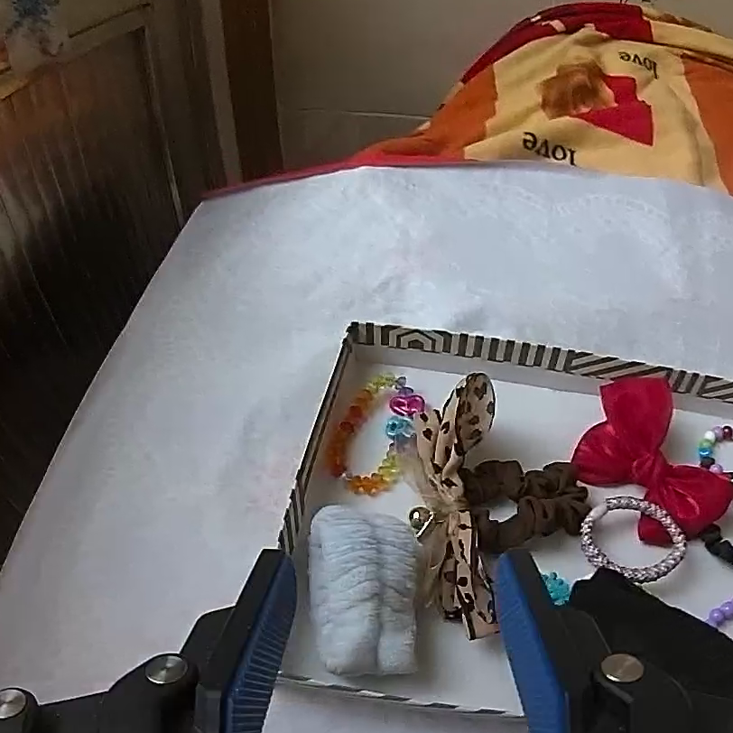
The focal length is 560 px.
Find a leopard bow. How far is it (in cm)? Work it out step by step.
Pixel: (444, 436)
Endpoints: (452, 393), (455, 620)
Apparent size = sqrt((455 - 452)**2 + (620 - 393)**2) = 227 px
Physical size ~ 12.1 cm
Distance = focal length * physical size / apparent size = 560 * 12.1 / 227 = 29.9 cm
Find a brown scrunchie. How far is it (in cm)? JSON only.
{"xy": [550, 497], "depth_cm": 29.0}
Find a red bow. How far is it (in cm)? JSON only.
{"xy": [615, 452], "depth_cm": 31.8}
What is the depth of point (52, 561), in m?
0.27
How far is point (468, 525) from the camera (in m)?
0.28
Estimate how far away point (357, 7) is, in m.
0.58
